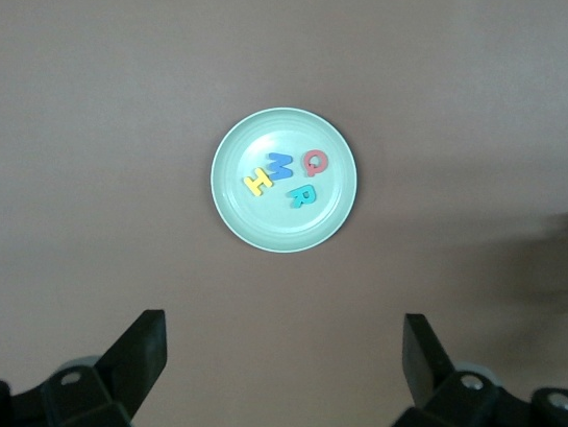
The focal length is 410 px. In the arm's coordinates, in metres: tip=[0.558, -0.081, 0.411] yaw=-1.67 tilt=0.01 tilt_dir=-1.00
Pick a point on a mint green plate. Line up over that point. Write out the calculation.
Mint green plate: pixel (297, 212)
Spot straight below the gripper: (302, 200)
Offset right in the picture ≈ -0.007 m
Offset up in the picture ≈ -0.016 m
Picture right, in the arm's axes = (cos(yaw), sin(yaw)) = (cos(-1.67), sin(-1.67)) = (-0.099, -0.995)
Picture up, in the arm's axes = (-sin(yaw), cos(yaw)) = (0.995, -0.099)
Move = offset right × picture right + offset up × picture up = -0.007 × (-0.099, -0.995) + (-0.016) × (0.995, -0.099) = (-0.015, 0.009) m
Goal = tip + move = (0.558, -0.081) + (-0.015, 0.009) = (0.543, -0.072) m
Distance to move = √((-0.015)² + 0.009²) = 0.017 m
Lined up before moving (within 0.02 m)? 0.017 < 0.02, so yes
